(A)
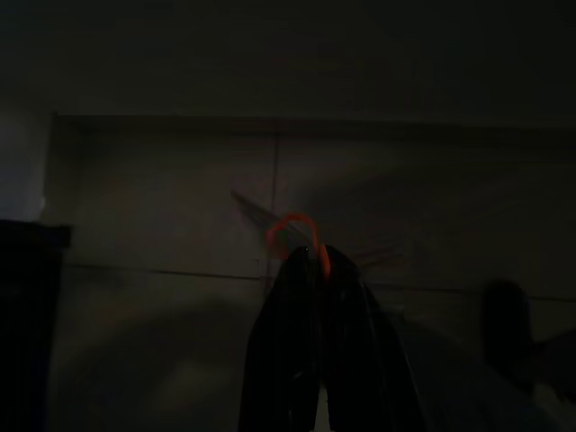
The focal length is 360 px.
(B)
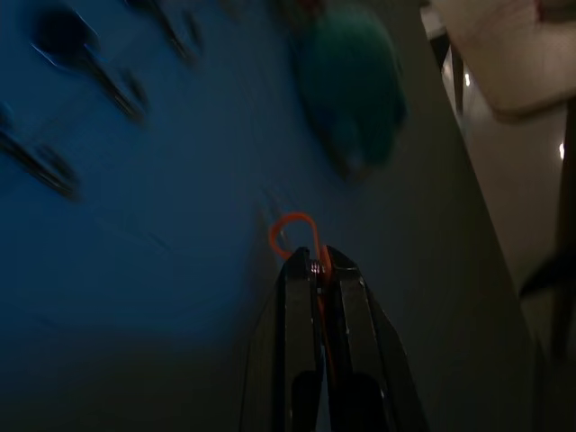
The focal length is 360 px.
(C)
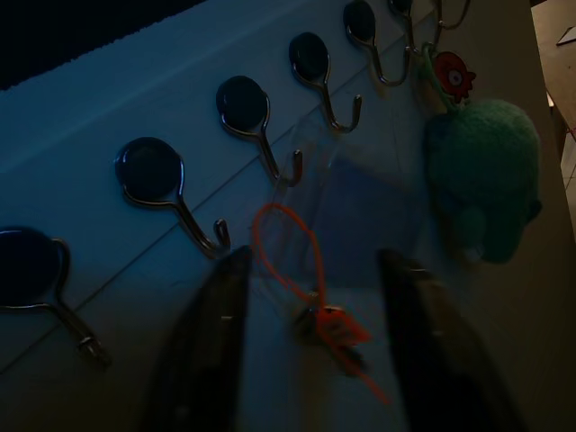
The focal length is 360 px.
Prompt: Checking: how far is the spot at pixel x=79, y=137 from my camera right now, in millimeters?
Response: 94

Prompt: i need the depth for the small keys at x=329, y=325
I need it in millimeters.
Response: 138

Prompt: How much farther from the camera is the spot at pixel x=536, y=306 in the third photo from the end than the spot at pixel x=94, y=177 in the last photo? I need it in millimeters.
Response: 497

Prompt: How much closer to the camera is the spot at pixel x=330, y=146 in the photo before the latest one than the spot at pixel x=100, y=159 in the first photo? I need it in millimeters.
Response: 495

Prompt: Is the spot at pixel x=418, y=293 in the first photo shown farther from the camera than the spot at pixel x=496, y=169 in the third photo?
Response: yes

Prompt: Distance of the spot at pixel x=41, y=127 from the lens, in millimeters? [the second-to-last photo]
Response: 106

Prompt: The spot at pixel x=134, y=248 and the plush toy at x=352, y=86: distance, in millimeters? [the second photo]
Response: 147

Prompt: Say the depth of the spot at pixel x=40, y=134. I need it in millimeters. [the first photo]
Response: 584

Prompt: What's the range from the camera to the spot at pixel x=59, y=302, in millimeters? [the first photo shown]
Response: 665

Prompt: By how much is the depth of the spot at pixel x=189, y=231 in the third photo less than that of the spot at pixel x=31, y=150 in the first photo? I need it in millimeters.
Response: 470

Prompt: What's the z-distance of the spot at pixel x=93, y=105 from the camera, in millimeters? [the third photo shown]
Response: 96

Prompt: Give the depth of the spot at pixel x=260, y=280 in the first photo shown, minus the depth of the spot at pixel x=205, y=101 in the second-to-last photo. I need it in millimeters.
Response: 491

